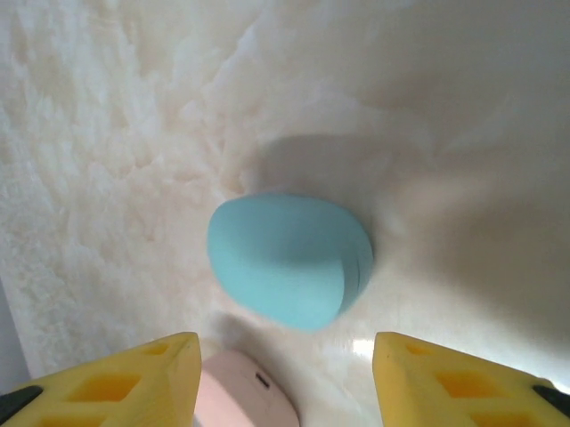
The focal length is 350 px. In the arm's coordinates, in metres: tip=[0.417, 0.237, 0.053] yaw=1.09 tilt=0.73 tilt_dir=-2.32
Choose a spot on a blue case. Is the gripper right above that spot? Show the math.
Blue case: pixel (289, 258)
Spot straight below the gripper: (322, 323)
Error right in the picture: about -0.012 m
Error up in the picture: about 0.017 m
Picture right, in the arm's axes = (cos(yaw), sin(yaw)) = (cos(1.09), sin(1.09)) = (0.462, 0.887)
Picture up, in the arm's axes = (-sin(yaw), cos(yaw)) = (-0.887, 0.462)
Move = error right * picture right + error up * picture up = -0.012 * (0.462, 0.887) + 0.017 * (-0.887, 0.462) = (-0.021, -0.003) m
Target = tip + move = (0.417, 0.237) + (-0.021, -0.003) = (0.396, 0.234) m
Distance to move = sqrt((-0.021)^2 + (-0.003)^2) = 0.021 m
Lined up (within 0.02 m)? 0.021 >= 0.02, so no
